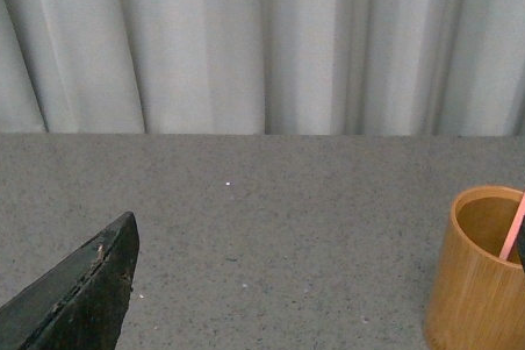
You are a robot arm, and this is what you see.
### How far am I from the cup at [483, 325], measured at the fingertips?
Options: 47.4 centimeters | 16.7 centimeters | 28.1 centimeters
28.1 centimeters

